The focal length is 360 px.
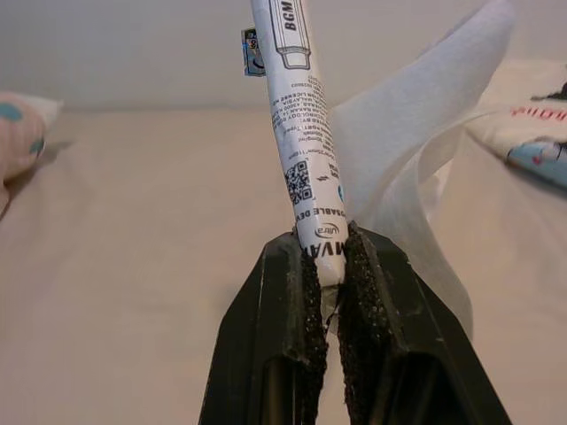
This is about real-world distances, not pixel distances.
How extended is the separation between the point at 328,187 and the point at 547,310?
0.35 metres

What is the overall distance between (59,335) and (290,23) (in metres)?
0.36

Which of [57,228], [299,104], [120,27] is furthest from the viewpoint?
[120,27]

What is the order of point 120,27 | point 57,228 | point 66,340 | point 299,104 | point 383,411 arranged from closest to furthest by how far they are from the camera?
1. point 383,411
2. point 299,104
3. point 66,340
4. point 57,228
5. point 120,27

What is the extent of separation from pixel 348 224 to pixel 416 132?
49mm

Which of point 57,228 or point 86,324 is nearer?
point 86,324

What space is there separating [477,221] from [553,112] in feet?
1.16

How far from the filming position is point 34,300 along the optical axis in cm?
38.1

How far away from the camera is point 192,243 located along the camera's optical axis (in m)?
0.45

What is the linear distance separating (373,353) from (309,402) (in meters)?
0.01

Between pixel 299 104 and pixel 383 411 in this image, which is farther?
pixel 299 104

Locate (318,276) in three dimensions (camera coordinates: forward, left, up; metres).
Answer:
(0.082, -0.008, -0.015)

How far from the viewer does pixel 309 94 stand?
0.11m

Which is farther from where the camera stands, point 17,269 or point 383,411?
point 17,269

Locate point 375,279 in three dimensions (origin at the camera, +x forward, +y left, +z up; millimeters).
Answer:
(70, -18, -14)

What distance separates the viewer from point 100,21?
78.8 cm

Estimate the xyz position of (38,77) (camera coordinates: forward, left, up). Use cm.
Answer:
(84.6, 57.8, 31.0)

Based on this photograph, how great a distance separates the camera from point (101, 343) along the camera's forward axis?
33.3 cm

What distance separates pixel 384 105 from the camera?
0.418 feet

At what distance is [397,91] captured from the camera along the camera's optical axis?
0.417 ft

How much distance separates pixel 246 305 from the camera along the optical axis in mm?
69

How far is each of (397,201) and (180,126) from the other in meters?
0.73

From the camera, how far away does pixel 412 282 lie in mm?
69
